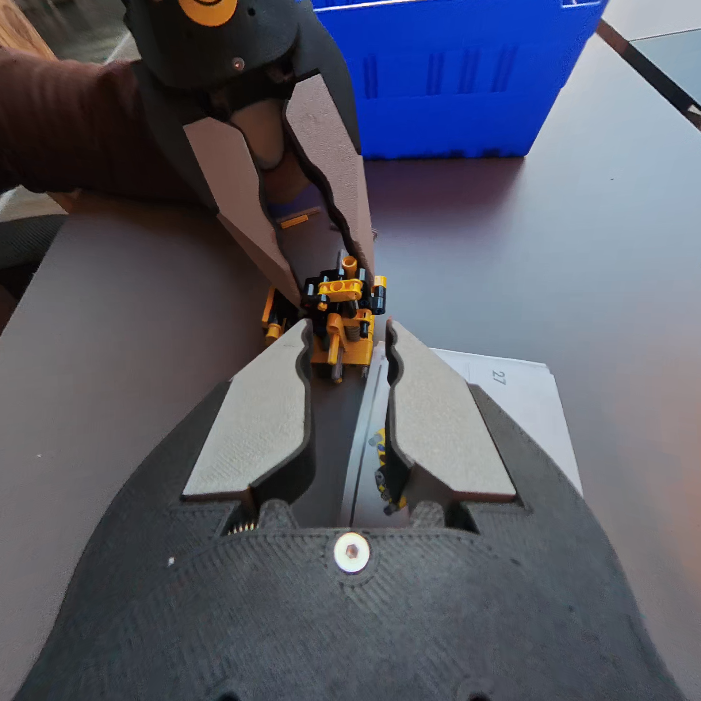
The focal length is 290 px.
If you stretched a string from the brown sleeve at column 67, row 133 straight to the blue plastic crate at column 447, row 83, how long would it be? 31 centimeters.
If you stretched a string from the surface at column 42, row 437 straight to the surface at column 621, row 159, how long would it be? 47 centimeters.
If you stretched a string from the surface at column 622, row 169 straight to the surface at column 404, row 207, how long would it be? 18 centimeters.
